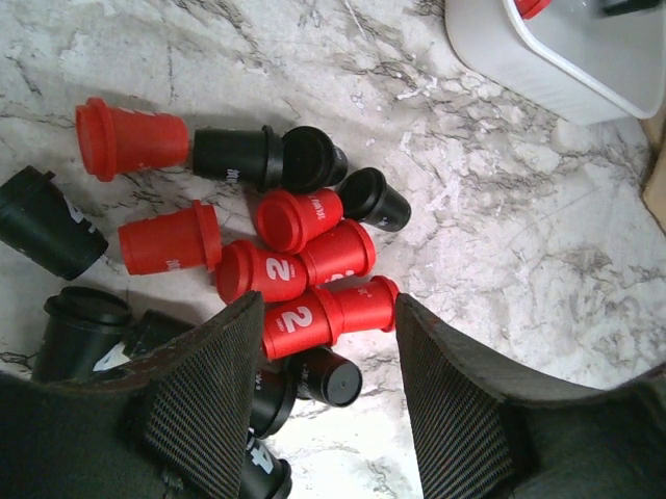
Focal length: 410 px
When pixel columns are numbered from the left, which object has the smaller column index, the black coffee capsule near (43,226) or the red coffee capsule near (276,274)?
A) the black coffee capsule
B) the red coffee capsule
A
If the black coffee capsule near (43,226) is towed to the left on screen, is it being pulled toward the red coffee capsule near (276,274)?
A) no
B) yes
A
